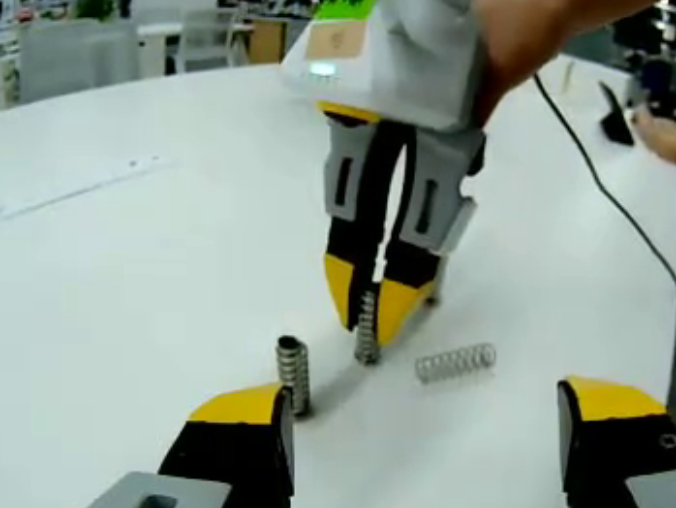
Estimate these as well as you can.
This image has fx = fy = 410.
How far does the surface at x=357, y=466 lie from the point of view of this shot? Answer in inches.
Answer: 7.8 in
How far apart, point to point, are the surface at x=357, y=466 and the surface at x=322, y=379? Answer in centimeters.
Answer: 6.4 cm
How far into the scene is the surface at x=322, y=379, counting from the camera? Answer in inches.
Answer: 9.8 in
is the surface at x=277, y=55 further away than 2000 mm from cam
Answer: yes
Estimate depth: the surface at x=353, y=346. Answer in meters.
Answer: 0.274 m
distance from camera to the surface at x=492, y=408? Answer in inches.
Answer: 9.0 in
